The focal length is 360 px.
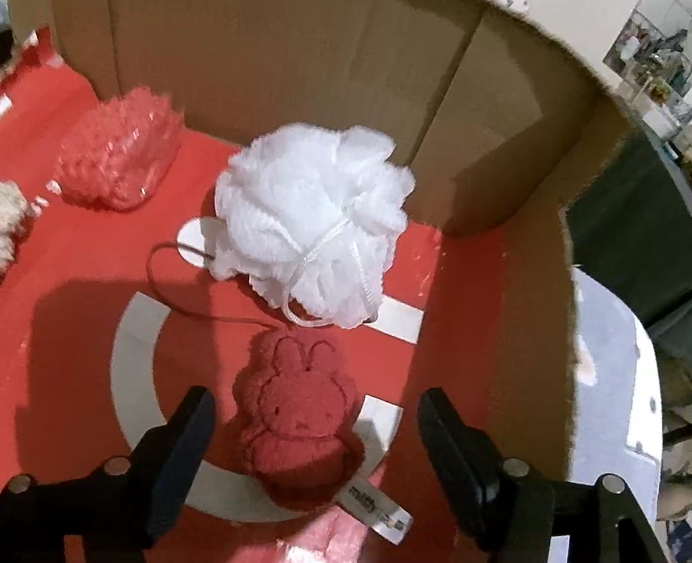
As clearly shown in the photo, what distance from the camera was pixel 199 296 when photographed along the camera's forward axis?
0.16 metres

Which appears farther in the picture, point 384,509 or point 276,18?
point 276,18

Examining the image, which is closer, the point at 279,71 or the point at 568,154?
the point at 568,154

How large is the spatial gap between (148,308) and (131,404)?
4.6cm

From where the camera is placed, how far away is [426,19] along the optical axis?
0.425 feet

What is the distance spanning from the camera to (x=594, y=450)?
0.18m

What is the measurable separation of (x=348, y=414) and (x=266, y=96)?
0.17 meters

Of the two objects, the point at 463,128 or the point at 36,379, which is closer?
the point at 36,379

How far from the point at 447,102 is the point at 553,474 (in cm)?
16.3

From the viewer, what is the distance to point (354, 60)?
0.514 feet

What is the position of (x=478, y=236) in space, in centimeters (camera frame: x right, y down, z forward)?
(8.3, -2.8, 21.7)

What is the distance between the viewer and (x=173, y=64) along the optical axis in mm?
177

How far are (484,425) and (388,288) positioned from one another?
8.8 cm

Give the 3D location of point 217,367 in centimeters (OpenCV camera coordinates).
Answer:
(-5.6, 3.7, 14.8)

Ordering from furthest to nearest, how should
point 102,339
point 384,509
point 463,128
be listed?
point 463,128
point 102,339
point 384,509

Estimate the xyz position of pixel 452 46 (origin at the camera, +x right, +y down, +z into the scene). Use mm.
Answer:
(51, -108, 137)

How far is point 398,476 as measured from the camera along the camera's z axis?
143 mm

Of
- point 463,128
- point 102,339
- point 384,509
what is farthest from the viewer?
point 463,128

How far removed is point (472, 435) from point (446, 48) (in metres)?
0.16

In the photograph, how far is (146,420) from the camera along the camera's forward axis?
0.416ft

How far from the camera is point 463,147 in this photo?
0.579ft

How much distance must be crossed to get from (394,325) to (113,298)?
5.55 inches

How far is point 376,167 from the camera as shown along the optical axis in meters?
0.15
